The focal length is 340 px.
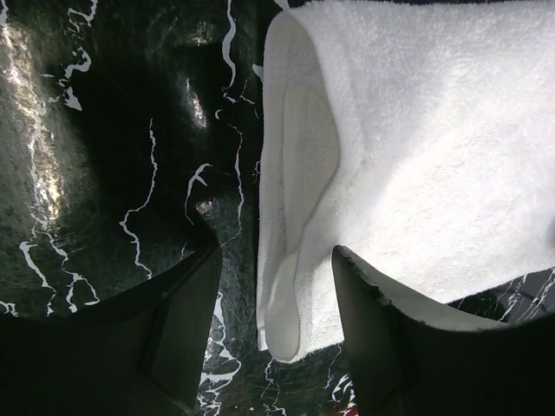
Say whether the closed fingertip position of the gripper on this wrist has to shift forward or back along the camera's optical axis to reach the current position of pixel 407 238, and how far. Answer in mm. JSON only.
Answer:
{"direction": "forward", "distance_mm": 24}

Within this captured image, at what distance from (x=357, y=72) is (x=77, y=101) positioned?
8.7cm

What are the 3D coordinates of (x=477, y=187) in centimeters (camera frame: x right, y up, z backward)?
(10.4, 1.2, -17.5)

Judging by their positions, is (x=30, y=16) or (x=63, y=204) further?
(x=63, y=204)

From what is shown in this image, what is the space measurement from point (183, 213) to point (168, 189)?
0.041 ft

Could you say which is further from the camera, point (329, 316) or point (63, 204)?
point (329, 316)

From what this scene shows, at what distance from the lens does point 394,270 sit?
0.18m

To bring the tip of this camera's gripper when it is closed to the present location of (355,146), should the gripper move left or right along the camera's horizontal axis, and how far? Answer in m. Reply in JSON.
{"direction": "right", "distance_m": 0.027}

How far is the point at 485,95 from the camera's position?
0.452ft

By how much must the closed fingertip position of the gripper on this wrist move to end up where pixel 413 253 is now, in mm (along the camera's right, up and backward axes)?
(75, -4, -33)

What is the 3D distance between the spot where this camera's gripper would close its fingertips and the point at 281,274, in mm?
11

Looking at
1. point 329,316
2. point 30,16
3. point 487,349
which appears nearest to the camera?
point 487,349

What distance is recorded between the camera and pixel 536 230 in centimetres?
22.2

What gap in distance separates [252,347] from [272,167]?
0.12m

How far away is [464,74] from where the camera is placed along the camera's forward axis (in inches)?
4.94

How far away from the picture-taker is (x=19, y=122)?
0.327 ft

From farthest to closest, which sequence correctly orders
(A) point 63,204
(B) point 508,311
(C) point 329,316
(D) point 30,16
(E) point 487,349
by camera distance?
(B) point 508,311 > (C) point 329,316 > (A) point 63,204 > (D) point 30,16 > (E) point 487,349

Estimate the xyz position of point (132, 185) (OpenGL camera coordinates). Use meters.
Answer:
(-0.053, 0.009, -0.123)

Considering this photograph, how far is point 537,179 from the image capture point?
0.631ft

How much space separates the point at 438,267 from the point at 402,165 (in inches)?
3.48

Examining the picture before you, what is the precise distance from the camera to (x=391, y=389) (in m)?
0.07

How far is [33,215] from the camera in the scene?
0.12 m

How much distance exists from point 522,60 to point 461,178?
0.06 metres

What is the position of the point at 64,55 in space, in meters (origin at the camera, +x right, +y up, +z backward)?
(-0.061, 0.045, -0.096)

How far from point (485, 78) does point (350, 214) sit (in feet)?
0.25

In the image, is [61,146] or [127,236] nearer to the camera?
[61,146]

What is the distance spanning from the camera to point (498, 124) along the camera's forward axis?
15.6 cm
